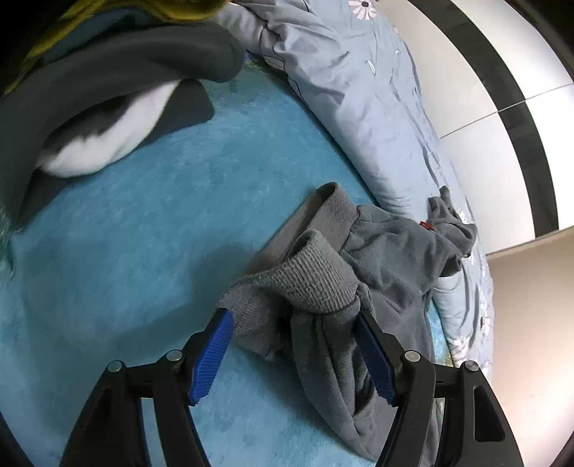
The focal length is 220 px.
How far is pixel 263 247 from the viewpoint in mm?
188

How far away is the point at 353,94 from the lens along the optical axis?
0.814ft

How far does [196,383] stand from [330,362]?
0.083m

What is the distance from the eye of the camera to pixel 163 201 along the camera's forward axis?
14.4 cm

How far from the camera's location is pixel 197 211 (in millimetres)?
159

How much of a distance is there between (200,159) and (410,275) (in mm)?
258

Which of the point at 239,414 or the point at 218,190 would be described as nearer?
the point at 239,414

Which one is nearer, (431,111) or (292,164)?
(292,164)

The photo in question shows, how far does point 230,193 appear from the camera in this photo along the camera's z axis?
0.592 ft

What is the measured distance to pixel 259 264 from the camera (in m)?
0.181

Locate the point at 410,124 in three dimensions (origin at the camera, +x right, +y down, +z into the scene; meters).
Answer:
(0.400, -0.437, 0.577)

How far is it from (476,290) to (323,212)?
60.1cm

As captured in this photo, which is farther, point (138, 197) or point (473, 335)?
point (473, 335)

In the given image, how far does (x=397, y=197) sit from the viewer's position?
11.46 inches

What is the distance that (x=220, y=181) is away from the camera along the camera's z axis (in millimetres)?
177

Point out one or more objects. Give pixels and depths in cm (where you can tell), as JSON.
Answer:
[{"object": "grey fleece garment", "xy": [390, 251], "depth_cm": 23.4}, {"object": "mustard knit", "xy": [172, 9]}, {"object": "pale blue duvet", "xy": [358, 89], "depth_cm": 25.3}]

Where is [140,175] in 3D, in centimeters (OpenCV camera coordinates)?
(-11.8, -6.1, 13.4)

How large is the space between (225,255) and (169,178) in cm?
7.8
